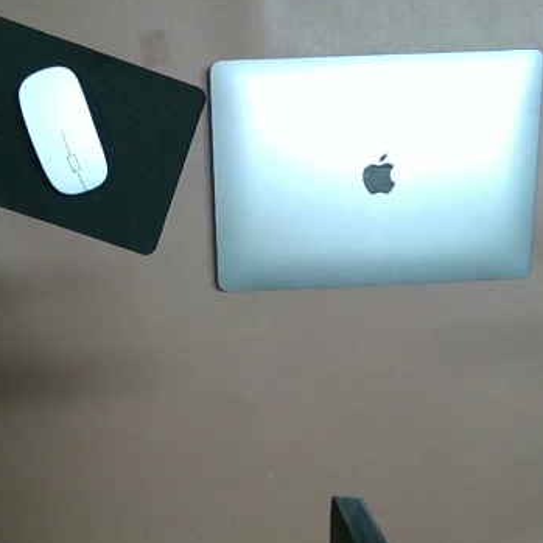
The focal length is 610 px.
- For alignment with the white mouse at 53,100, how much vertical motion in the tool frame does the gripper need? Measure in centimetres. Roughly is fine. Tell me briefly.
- Moving 19 cm up aligns it.
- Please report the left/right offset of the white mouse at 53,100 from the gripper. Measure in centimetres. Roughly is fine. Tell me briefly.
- About 11 cm left, I think.
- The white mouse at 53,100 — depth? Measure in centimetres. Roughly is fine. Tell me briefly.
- The white mouse at 53,100 sits about 53 cm away.
